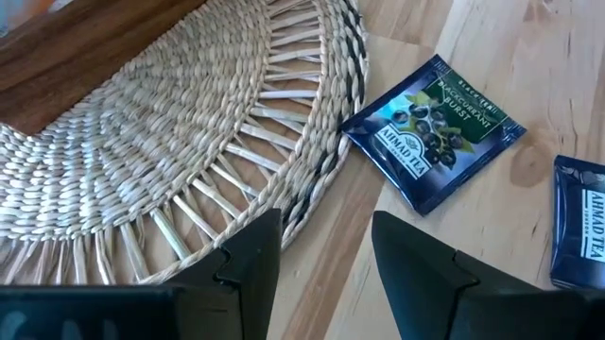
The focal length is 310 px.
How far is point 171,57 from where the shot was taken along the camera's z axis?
214 mm

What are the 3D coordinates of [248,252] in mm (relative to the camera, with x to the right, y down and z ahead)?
(-13, 18, 71)

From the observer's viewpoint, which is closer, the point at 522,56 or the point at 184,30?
the point at 522,56

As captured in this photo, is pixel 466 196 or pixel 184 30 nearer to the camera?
pixel 466 196

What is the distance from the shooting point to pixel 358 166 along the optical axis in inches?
6.53

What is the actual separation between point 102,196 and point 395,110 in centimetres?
17.7

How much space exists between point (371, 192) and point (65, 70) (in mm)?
207

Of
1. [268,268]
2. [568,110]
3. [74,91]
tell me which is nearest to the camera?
[268,268]

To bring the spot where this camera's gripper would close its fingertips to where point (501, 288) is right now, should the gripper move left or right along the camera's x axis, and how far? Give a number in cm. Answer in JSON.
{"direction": "right", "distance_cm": 2.7}

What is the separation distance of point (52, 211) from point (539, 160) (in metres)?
0.273

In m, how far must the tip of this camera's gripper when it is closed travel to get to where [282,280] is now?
0.055

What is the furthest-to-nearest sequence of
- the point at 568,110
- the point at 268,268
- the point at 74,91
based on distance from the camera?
the point at 74,91, the point at 568,110, the point at 268,268

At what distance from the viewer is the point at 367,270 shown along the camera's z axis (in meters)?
0.146

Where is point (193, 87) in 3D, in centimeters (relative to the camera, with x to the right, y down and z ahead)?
(-7.3, -5.6, 20.1)

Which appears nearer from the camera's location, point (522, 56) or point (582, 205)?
point (582, 205)

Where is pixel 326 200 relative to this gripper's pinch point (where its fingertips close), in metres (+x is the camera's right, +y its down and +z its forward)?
(0.001, -0.005, 0.051)

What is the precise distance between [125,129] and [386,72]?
168 millimetres

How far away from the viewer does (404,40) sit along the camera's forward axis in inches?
7.64

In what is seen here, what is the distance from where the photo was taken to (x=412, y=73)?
0.596 feet

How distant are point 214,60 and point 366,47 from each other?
0.334ft

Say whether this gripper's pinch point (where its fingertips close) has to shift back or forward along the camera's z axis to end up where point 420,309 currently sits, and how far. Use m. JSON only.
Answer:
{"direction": "back", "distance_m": 0.036}

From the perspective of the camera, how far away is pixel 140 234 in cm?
16.6

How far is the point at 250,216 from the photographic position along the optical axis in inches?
6.35

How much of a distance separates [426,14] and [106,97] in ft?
0.732

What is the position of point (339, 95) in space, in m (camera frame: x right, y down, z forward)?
(0.021, -0.046, 0.183)

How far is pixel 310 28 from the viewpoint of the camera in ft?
0.682

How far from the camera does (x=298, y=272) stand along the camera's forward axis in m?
0.148
